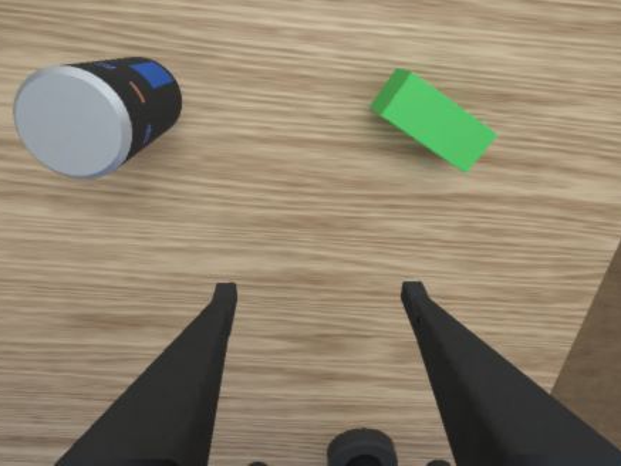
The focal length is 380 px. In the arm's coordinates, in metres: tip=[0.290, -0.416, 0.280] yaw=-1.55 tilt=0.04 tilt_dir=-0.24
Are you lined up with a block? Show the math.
Block: pixel (432, 120)
Going straight down, the gripper lands at: (302, 148)
Error right in the image ~ 0.100 m
Error up in the image ~ 0.034 m
Image right, in the arm's axes = (cos(yaw), sin(yaw)) = (cos(-1.55), sin(-1.55)) = (0.021, -1.000)
Image up, in the arm's axes = (-sin(yaw), cos(yaw)) = (1.000, 0.021)
Move = error right * image right + error up * image up = 0.100 * (0.021, -1.000) + 0.034 * (1.000, 0.021) = (0.036, -0.099) m
Goal = tip + move = (0.290, -0.416) + (0.036, -0.099) = (0.326, -0.515) m
Distance to move = sqrt(0.036**2 + (-0.099)**2) = 0.105 m
Lined up (within 0.02 m)? 0.105 >= 0.02, so no
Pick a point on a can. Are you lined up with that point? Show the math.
Can: pixel (94, 114)
Going straight down, the gripper lands at: (302, 148)
Error right in the image ~ -0.121 m
Error up in the image ~ 0.055 m
Image right, in the arm's axes = (cos(yaw), sin(yaw)) = (cos(-1.55), sin(-1.55)) = (0.021, -1.000)
Image up, in the arm's axes = (-sin(yaw), cos(yaw)) = (1.000, 0.021)
Move = error right * image right + error up * image up = -0.121 * (0.021, -1.000) + 0.055 * (1.000, 0.021) = (0.052, 0.122) m
Goal = tip + move = (0.290, -0.416) + (0.052, 0.122) = (0.342, -0.294) m
Distance to move = sqrt(0.052**2 + 0.122**2) = 0.133 m
Lined up (within 0.02 m)? 0.133 >= 0.02, so no
